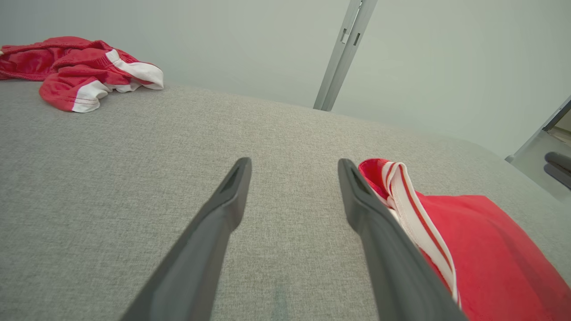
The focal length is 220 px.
1. Which one is more distant from the lens: pixel column 392, row 107 or pixel column 522, row 210?
[A] pixel column 392, row 107 [B] pixel column 522, row 210
[A] pixel column 392, row 107
2. Need the closer of pixel column 197, row 54 and pixel column 101, row 103 to the camera.
[A] pixel column 197, row 54 [B] pixel column 101, row 103
[B] pixel column 101, row 103
3. Give me the range from the camera to pixel column 284, row 294.
[A] 26.6 cm [B] 15.4 cm
[B] 15.4 cm
4. Can you tell how far pixel column 80, row 278 is from the camera?
[A] 7.5 cm [B] 22.5 cm [C] 39.1 cm [D] 13.0 cm
[D] 13.0 cm
5. What distance is pixel column 240, row 102 from the camera at?
[A] 69.6 cm [B] 37.9 cm [C] 20.6 cm
[B] 37.9 cm
6. What is the true 3D distance from pixel column 101, row 103 to pixel column 284, row 294?
[A] 6.8 cm [B] 66.2 cm [C] 31.0 cm [D] 14.6 cm
[C] 31.0 cm
7. Between pixel column 392, row 107 and pixel column 522, row 210, what's the distance?
[A] 22.5 cm [B] 53.8 cm [C] 83.2 cm [D] 34.8 cm
[B] 53.8 cm
